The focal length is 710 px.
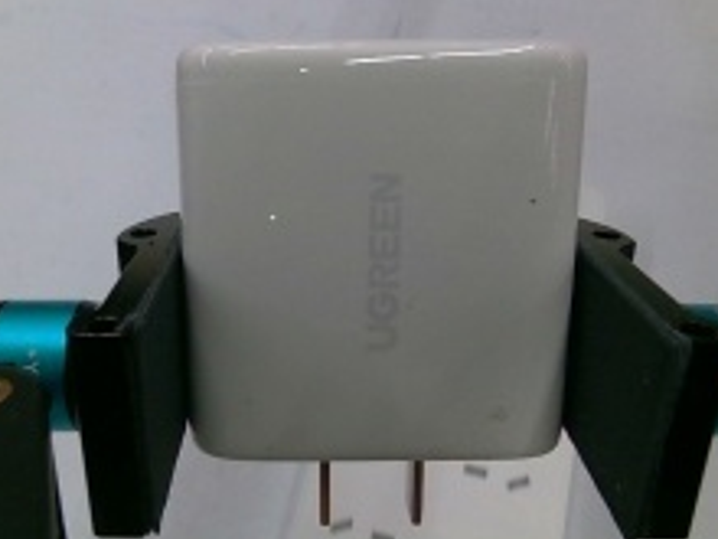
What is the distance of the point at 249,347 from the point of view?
0.279 ft

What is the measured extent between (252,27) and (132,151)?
9.2cm

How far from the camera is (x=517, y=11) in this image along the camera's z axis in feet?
1.170

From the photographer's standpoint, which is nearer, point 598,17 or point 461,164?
point 461,164

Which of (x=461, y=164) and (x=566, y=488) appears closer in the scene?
(x=461, y=164)

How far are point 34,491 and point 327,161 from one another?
41mm

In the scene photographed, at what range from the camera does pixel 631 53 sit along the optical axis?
1.122ft

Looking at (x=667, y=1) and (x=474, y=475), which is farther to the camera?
(x=667, y=1)

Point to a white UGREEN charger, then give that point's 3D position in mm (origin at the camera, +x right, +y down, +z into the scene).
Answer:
[373, 266], at (1, 0, 79)

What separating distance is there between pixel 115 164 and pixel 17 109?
2.77 inches

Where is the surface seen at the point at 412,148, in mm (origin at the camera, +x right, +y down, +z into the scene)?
(5, -12, 74)

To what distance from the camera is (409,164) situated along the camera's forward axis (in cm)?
7.4

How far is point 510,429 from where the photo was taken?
0.090m

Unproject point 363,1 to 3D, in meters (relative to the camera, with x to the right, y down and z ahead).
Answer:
(0.002, -0.139, 0.366)

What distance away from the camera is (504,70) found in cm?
7.4

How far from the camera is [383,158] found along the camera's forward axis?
0.242ft

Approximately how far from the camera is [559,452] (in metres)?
0.243
